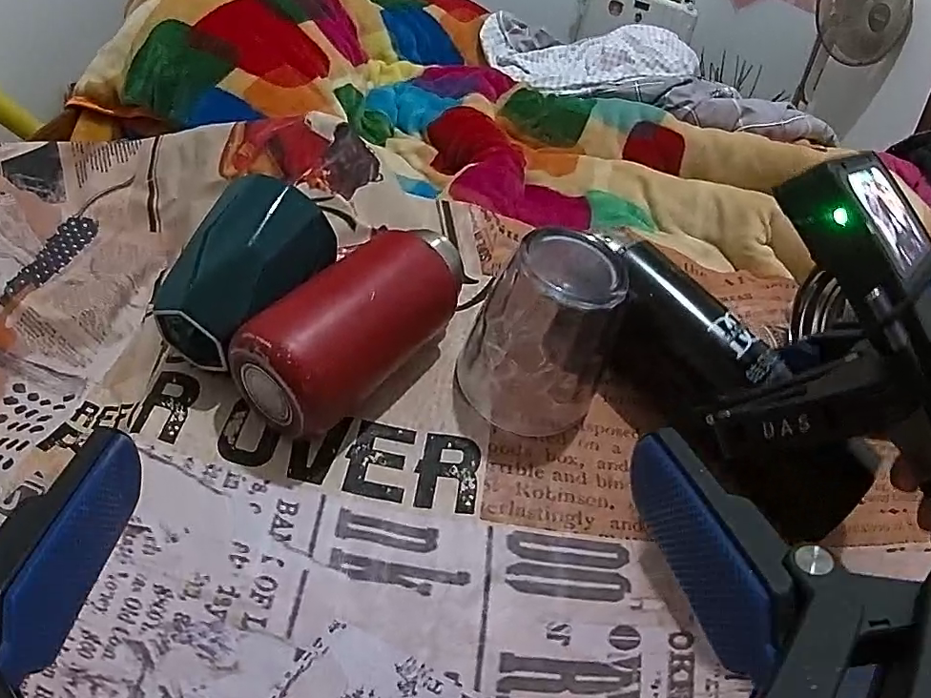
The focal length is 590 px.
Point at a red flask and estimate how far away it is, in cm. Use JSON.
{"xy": [337, 320], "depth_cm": 25.5}
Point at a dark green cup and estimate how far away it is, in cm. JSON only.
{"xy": [241, 263], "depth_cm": 27.1}
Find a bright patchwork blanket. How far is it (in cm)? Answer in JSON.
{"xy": [384, 63], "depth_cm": 88.1}
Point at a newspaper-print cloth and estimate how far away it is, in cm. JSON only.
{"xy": [384, 607], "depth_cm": 20.7}
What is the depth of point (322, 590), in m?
0.21
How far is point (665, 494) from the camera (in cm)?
9.6
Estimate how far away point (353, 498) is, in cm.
24.6
